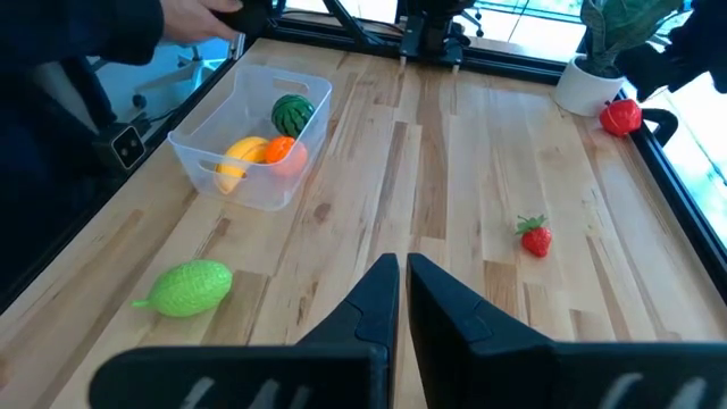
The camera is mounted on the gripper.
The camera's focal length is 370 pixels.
- If this photo were cropped to just its right half, would most of the strawberry @ [536, 239] survive the crop?
= yes
- If this image were mirrored left-to-right, would the strawberry @ [536, 239] then be to the right or left of the banana?
= left
- If the photo were flipped upside down, which of the banana or the strawberry @ [536, 239] would end up nearer the top edge?
= the strawberry
- If the camera image were mistakenly flipped horizontally, would the banana appear to the right or left of the gripper?
= right
